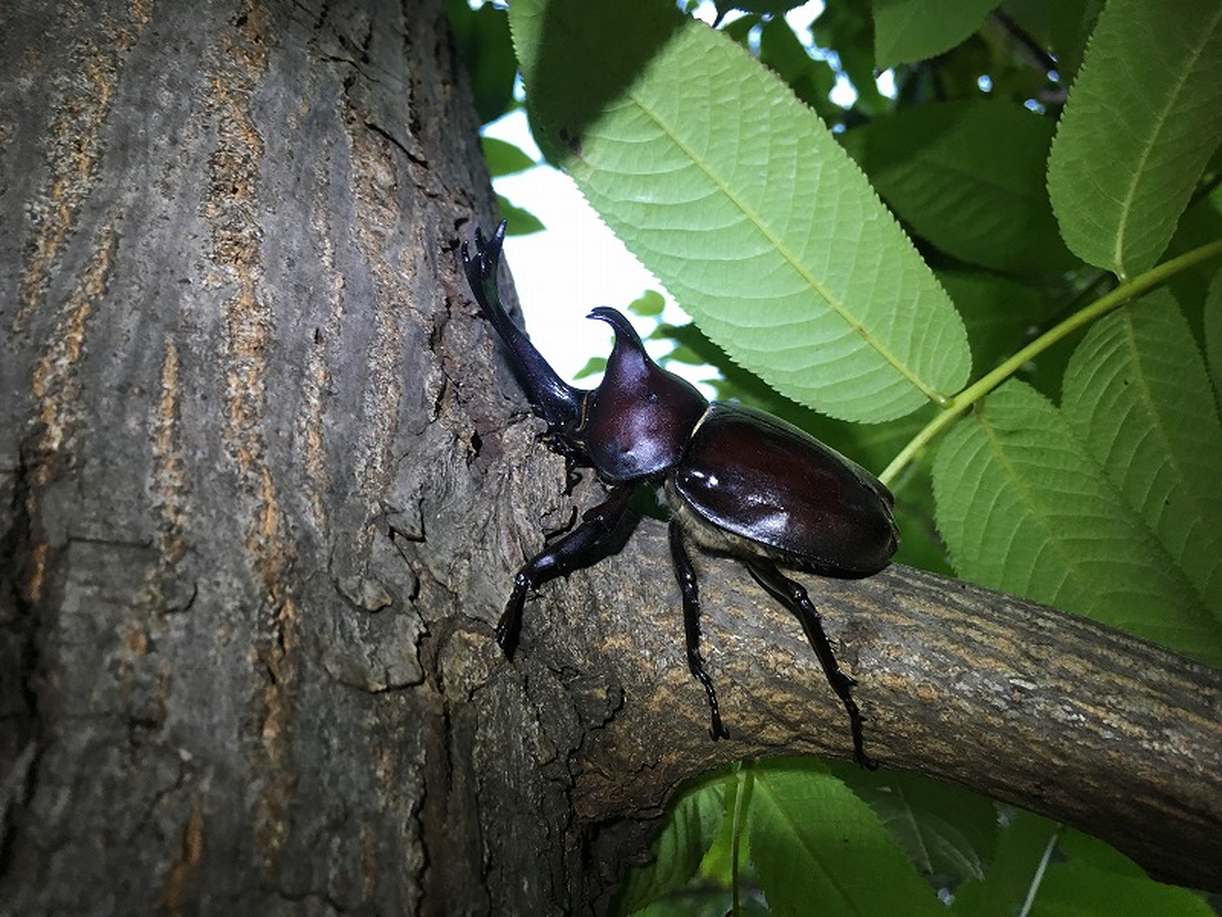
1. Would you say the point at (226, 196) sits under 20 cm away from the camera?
Yep
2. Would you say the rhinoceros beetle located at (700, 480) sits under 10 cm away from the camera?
Nope
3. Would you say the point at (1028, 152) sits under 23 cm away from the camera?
Yep
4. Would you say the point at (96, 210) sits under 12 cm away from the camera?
Yep
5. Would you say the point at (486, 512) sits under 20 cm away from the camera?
Yep
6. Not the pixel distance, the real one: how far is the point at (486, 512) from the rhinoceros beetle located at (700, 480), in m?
Around 0.037 m
